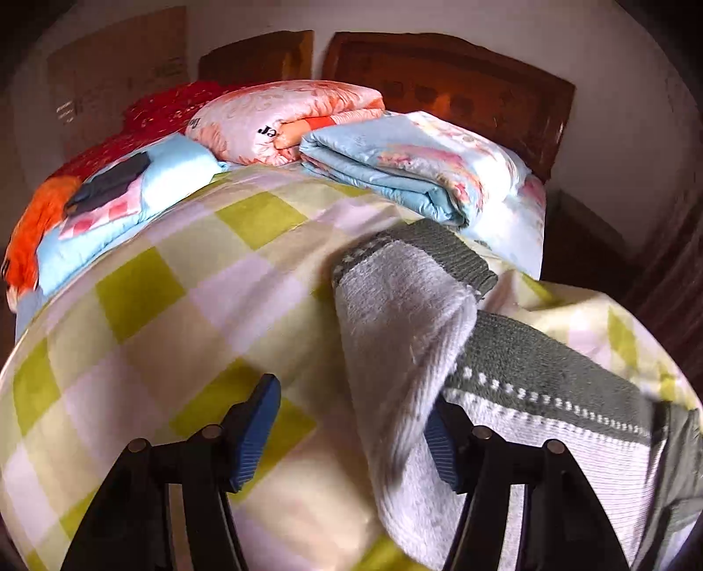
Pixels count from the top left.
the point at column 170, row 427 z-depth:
100 millimeters
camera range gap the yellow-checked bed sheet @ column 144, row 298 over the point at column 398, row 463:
53 millimeters
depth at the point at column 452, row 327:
103 millimeters
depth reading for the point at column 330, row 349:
135 millimeters
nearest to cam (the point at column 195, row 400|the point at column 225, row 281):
The point at column 195, row 400
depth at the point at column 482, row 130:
1047 millimeters
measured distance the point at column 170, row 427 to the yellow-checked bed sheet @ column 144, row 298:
83 millimeters
